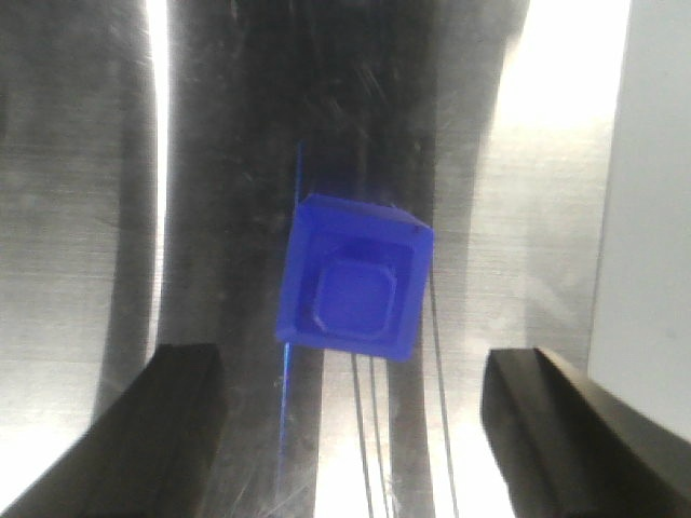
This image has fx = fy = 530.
The distance between the lens and the spot at (12, 440) is 23.8 cm.
The spot at (118, 436) and the spot at (24, 175) sit about 18.6 cm from each other.
For the spot at (118, 436) versus the spot at (439, 467), closer to the camera is the spot at (118, 436).
The range from the camera to the spot at (389, 433) is 24.6 cm.
Measured from the camera, the spot at (80, 94) is 22.6 cm away.
The spot at (24, 175) sits 22.8 cm from the camera.
In the real scene, the spot at (167, 22) and the spot at (80, 94) are separated by 4.8 cm, point to point.
